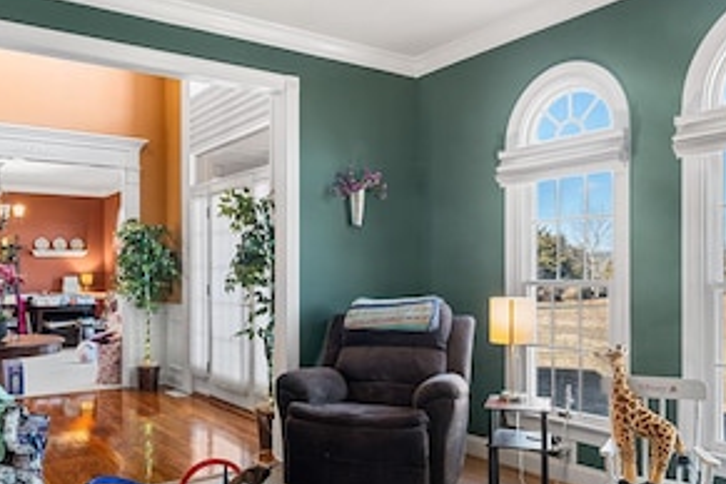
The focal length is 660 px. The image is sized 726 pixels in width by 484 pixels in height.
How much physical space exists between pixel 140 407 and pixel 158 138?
3.03 m

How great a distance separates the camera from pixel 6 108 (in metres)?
6.27

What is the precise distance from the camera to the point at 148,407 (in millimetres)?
5690

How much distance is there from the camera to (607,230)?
388 centimetres

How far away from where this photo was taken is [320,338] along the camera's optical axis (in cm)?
443

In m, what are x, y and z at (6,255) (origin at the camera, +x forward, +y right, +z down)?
(7.56, -4.31, 0.17)

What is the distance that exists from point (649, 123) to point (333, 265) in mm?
2082

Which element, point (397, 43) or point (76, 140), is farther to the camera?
point (76, 140)

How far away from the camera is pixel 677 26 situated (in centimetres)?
355

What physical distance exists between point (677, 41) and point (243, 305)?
384cm

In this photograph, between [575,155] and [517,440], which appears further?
[575,155]

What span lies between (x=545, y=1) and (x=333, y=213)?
1830 mm

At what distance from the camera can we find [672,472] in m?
3.35

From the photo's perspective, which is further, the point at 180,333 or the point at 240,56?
the point at 180,333

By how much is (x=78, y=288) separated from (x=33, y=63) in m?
5.06

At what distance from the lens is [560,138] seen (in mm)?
4067

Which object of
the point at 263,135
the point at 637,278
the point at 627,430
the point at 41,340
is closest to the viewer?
the point at 627,430

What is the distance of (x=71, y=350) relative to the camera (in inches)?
257

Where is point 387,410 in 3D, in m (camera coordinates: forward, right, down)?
(3.35, 0.11, 0.87)

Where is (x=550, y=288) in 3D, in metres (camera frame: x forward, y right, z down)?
(4.15, 1.13, 0.29)

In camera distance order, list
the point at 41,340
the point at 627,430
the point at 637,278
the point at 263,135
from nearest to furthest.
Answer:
the point at 627,430 → the point at 637,278 → the point at 41,340 → the point at 263,135

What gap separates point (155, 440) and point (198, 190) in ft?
9.02

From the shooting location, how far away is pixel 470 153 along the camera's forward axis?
462cm
